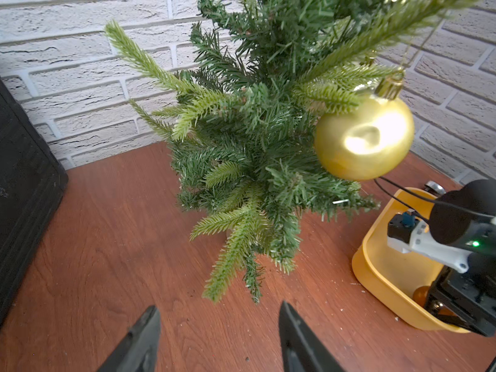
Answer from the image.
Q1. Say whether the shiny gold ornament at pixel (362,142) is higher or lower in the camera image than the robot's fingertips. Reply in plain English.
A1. The shiny gold ornament at pixel (362,142) is higher in the camera image.

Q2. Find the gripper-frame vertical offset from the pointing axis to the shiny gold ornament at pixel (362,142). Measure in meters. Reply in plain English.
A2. Move the gripper 0.057m up.

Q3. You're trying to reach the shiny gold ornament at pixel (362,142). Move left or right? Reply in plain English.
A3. Right, judging by the image.

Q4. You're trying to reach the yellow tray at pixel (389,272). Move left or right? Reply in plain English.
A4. Right, judging by the image.

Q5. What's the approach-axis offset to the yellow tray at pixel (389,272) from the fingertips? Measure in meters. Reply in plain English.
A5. 0.217m in the pointing direction.

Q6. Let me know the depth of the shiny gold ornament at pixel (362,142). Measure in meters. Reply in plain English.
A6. It's about 0.121m away.

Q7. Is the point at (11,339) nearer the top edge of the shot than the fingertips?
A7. No.

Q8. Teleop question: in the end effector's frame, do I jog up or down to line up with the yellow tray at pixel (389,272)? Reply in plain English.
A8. Move down.

